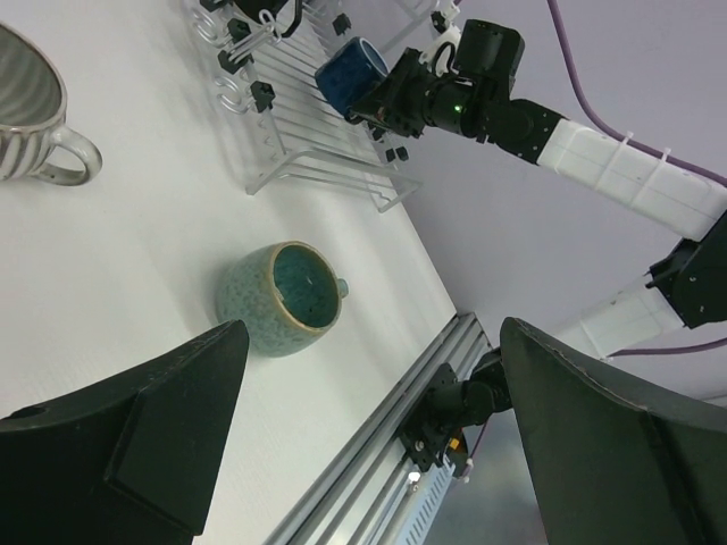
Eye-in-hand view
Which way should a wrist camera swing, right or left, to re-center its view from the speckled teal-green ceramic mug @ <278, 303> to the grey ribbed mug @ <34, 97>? Left
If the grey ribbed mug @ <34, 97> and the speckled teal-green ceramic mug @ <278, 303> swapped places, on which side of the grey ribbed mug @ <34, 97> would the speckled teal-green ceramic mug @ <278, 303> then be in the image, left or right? Left
